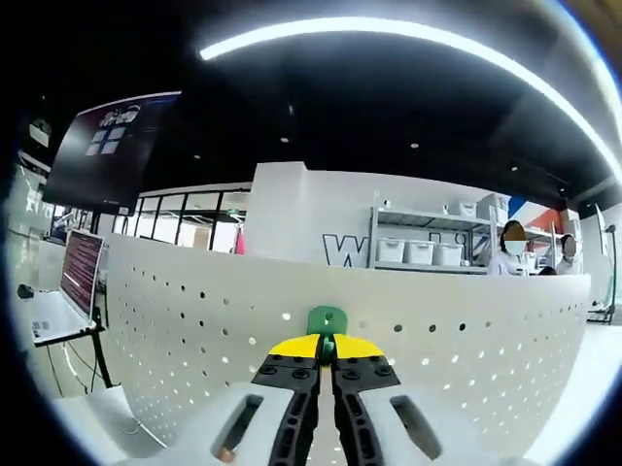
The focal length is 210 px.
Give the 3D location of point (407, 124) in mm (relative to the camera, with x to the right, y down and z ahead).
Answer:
(949, -1279, 1910)

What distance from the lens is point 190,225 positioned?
3.641 meters

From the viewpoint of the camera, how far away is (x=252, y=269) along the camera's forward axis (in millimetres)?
142

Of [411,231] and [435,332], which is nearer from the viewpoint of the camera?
[435,332]

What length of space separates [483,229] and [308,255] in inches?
95.23

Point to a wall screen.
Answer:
[107,146]

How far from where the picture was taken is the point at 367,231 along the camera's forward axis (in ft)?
8.713

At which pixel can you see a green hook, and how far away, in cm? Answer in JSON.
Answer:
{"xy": [327, 321], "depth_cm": 12.2}

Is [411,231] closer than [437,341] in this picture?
No

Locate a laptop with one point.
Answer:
(58, 316)

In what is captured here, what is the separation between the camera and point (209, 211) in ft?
11.928

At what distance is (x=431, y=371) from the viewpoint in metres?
0.111

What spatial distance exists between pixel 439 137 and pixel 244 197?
129.96 inches

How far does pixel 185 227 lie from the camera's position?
3.651 metres

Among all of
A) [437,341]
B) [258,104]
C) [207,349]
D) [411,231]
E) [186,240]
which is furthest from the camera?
[186,240]

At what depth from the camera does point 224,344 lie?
0.136m

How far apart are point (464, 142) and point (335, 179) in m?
1.864

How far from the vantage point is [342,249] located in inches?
104.40

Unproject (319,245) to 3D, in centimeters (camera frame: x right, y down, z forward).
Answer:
(-4.7, 8.4, 269.1)

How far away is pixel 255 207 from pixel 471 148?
303.6 cm
